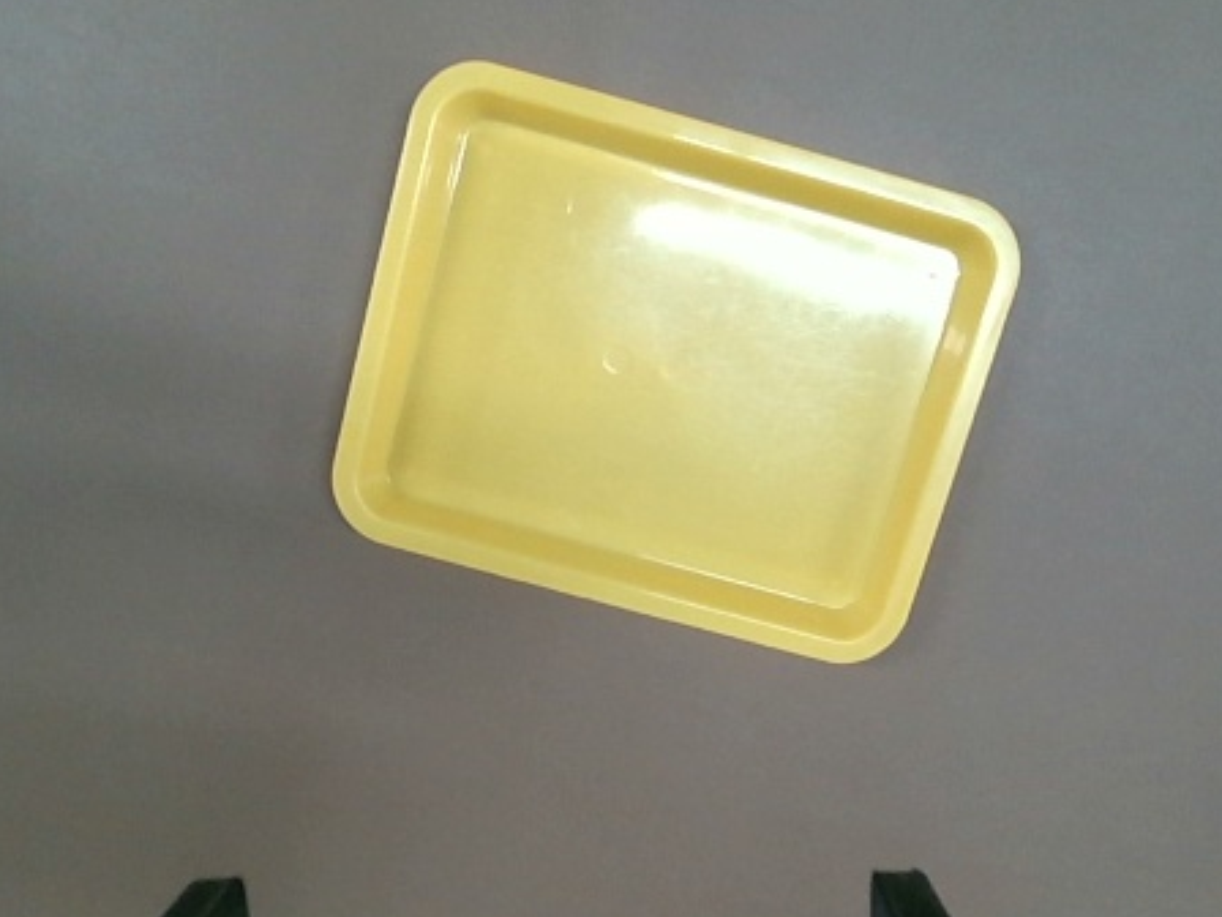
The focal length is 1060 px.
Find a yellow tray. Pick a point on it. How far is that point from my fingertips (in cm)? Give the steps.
Where the fingertips would meet: at (561, 893), depth: about 16.4 cm
Yellow tray: at (675, 356), depth: about 59.8 cm
Forward = object depth - fingertip depth = 59.8 - 16.4 = 43.4 cm
Right of the fingertips: about 3.6 cm
Down from the fingertips: about -14.6 cm
Straight-line distance = sqrt(forward^2 + right^2 + down^2) = sqrt(43.4^2 + 3.6^2 + (-14.6)^2) = 45.9 cm
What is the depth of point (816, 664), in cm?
62.9
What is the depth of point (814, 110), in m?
0.569
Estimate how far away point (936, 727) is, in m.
0.635
